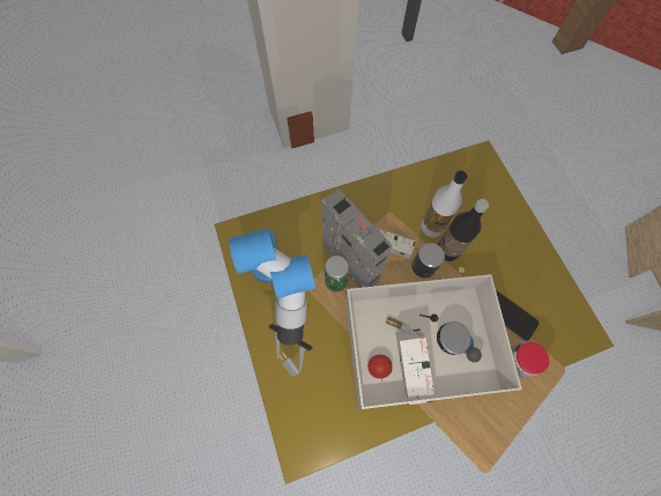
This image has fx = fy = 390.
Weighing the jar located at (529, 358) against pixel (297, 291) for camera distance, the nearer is pixel (297, 291).
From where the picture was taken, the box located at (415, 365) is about 97.4cm away.
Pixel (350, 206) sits 94.6cm from the camera.
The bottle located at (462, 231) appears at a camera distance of 103.5cm.
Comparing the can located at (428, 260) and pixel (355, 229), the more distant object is the can located at (428, 260).
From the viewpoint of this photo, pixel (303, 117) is 204.1cm away.
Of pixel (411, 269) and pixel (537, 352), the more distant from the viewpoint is pixel (411, 269).
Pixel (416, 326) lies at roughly 113.6cm from the camera.
